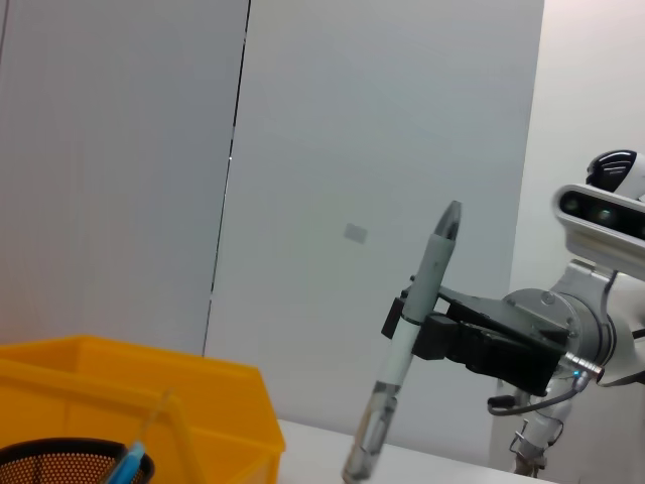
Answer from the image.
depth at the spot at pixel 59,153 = 22.7 inches.
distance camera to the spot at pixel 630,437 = 89.4 inches.
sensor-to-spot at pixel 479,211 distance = 31.2 inches.
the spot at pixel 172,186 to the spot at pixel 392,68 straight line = 13.1 inches.
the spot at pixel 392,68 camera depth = 32.6 inches.
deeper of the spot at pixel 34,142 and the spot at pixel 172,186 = The spot at pixel 172,186.
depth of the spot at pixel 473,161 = 31.4 inches.
